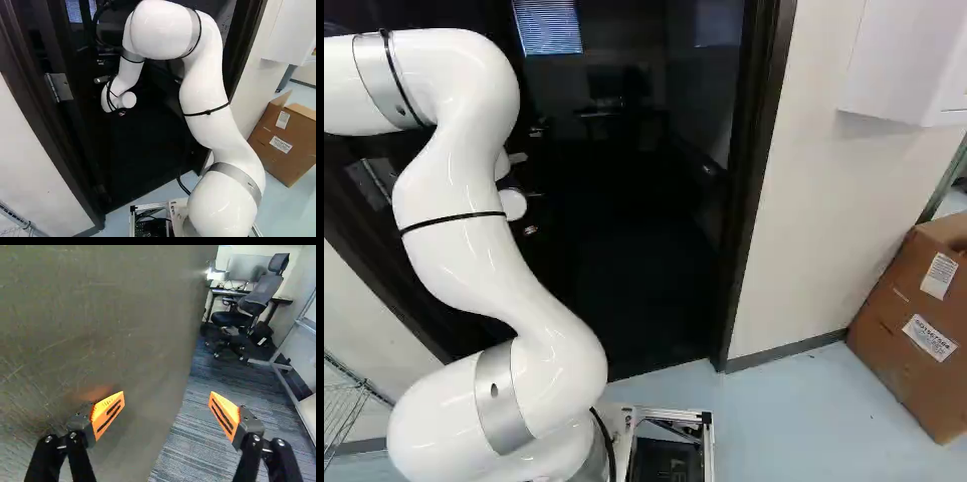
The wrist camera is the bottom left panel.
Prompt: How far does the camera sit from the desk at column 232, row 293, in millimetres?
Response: 1923 millimetres

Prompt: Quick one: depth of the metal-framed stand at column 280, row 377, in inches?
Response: 52.6 inches

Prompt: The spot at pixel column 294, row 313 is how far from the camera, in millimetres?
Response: 1704 millimetres

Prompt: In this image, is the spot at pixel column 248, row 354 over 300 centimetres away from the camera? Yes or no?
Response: No

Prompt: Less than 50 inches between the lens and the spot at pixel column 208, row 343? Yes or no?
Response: No

